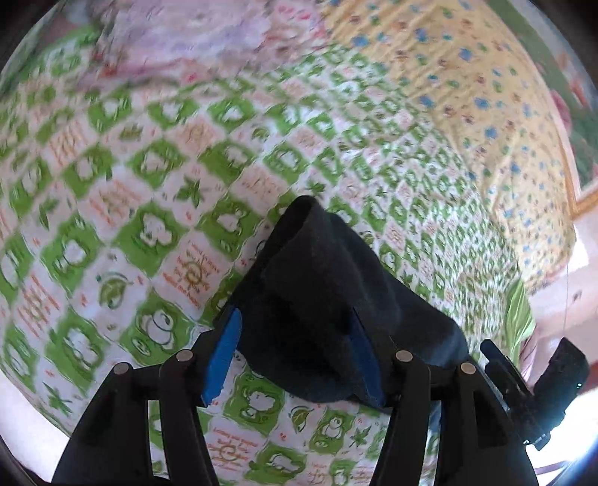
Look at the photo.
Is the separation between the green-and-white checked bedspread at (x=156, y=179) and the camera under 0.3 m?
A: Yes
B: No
A
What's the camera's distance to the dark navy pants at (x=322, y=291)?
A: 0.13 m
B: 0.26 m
A
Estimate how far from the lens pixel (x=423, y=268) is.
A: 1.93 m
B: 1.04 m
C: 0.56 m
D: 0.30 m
D
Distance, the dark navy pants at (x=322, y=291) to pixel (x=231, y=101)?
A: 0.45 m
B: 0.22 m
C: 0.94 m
B
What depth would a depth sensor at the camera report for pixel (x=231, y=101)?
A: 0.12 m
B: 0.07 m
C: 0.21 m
C
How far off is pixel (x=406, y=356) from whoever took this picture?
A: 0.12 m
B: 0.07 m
B
